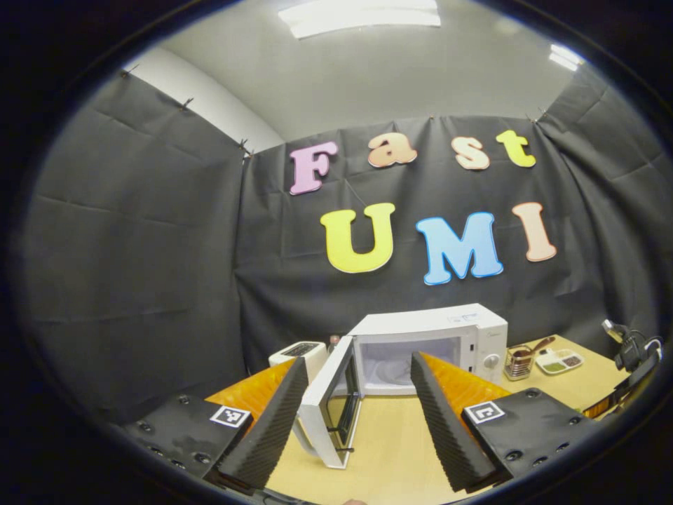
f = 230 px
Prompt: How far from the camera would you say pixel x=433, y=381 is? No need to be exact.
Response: 10cm.

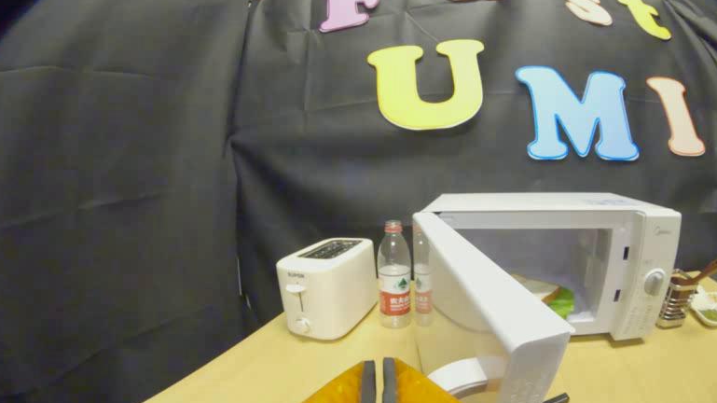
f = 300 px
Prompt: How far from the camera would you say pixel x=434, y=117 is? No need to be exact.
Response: 78cm.

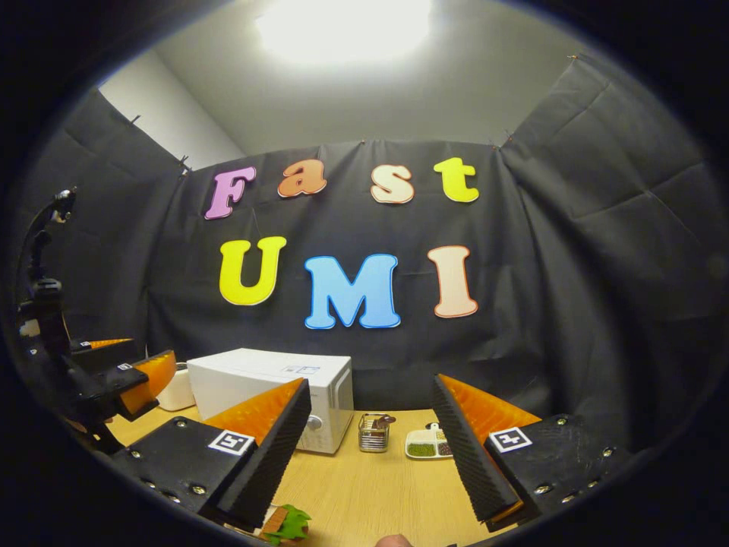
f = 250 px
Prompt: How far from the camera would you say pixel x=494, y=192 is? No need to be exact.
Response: 93cm.

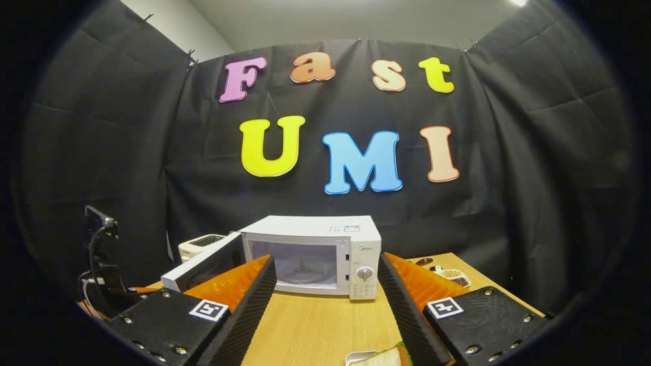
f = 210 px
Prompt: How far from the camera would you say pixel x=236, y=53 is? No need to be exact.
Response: 98cm.

